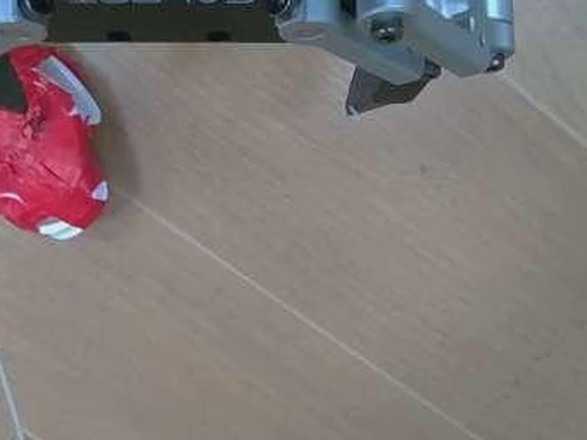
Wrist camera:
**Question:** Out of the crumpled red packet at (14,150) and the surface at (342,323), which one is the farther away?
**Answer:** The surface at (342,323)

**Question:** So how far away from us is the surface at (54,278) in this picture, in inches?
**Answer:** 12.7 inches

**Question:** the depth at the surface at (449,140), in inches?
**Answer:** 12.3 inches

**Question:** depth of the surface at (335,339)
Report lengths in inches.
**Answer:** 13.2 inches

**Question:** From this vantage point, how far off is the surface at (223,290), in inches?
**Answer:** 12.9 inches

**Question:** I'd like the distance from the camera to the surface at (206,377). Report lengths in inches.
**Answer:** 13.4 inches

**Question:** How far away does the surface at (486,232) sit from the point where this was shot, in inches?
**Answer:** 12.8 inches

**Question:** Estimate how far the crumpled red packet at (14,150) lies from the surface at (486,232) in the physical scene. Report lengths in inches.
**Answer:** 8.4 inches

